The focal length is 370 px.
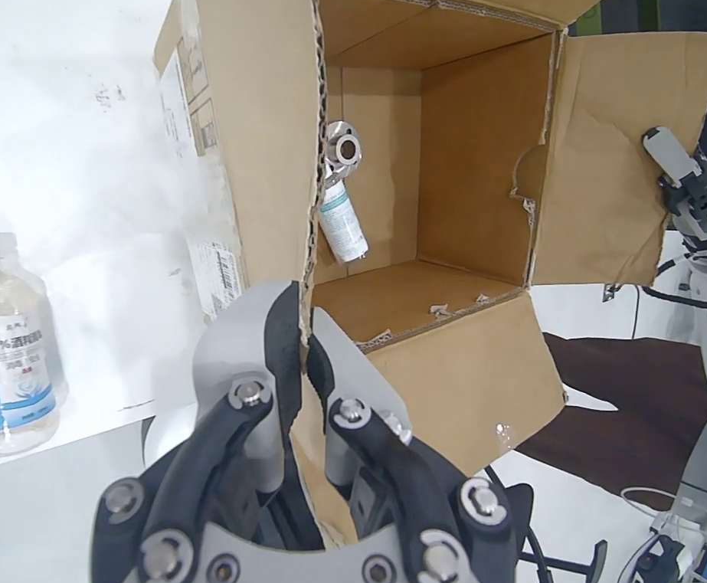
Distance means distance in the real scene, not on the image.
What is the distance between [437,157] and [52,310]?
1.367 feet

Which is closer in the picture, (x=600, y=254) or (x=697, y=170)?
(x=697, y=170)

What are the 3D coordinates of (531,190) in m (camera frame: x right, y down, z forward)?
(0.161, -0.091, 0.355)

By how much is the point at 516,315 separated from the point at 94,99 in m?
0.430

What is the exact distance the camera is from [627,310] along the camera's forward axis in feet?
7.395

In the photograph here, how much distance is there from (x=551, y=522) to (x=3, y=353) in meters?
2.644

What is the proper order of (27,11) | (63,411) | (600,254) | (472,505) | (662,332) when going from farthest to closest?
1. (662,332)
2. (600,254)
3. (63,411)
4. (27,11)
5. (472,505)

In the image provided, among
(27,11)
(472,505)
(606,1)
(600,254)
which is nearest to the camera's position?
(472,505)

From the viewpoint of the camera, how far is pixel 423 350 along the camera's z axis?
288mm

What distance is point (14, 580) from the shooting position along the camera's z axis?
759 millimetres

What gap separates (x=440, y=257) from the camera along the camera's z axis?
0.438 m

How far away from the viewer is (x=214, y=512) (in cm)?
6.4

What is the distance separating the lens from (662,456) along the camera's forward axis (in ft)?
2.398

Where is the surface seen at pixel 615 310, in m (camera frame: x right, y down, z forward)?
(1.456, 0.109, 2.172)

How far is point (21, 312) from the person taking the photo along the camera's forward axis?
0.252 m

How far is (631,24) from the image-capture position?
41.10 inches

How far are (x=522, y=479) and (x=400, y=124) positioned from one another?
194.3cm

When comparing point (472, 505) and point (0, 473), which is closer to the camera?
point (472, 505)

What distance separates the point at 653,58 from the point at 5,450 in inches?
24.55

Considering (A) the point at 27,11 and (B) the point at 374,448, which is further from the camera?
(A) the point at 27,11

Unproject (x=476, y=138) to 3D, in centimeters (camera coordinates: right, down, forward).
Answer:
(11.9, -14.9, 38.0)

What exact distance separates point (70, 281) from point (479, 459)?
394 mm

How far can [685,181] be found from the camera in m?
0.341
